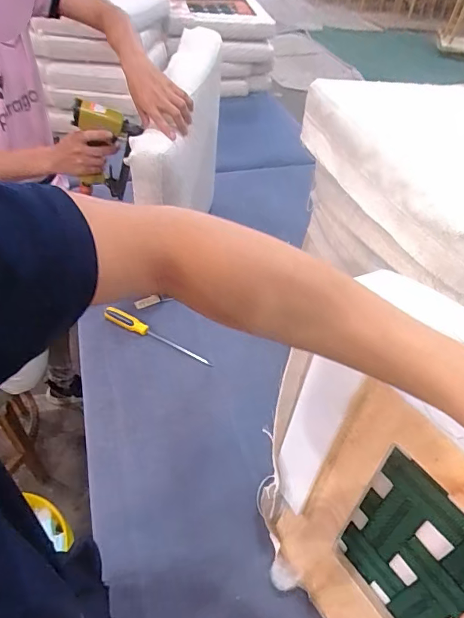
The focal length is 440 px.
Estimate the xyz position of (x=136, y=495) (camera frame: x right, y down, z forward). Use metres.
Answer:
(-0.169, 0.329, 0.768)

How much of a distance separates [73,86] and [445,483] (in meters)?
1.75

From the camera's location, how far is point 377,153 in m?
0.68

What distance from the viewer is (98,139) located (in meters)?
0.86

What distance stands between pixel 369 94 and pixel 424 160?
193 millimetres

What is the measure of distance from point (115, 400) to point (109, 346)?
0.469ft

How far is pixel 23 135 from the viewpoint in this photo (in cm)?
98.1

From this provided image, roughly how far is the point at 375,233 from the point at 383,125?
0.29 metres

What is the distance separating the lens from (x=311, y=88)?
2.572ft

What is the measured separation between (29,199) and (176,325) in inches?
31.53

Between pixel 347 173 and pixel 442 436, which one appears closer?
pixel 442 436

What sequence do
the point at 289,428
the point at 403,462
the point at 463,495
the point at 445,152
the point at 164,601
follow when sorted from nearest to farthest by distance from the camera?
the point at 463,495
the point at 403,462
the point at 289,428
the point at 164,601
the point at 445,152

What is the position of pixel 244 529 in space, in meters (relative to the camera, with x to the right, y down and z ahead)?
(0.021, 0.361, 0.713)

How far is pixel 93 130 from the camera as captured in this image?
2.793ft

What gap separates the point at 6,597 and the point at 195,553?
49.4cm

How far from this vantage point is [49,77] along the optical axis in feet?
5.34

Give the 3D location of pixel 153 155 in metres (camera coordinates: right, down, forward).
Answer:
(-0.144, -0.285, 0.807)

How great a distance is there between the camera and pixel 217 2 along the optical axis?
195.2cm

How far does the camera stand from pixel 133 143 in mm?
820

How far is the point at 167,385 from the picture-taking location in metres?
0.93

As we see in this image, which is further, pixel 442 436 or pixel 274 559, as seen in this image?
pixel 274 559

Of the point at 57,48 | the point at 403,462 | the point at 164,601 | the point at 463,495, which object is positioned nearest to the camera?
the point at 463,495

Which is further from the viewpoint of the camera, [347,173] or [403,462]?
[347,173]
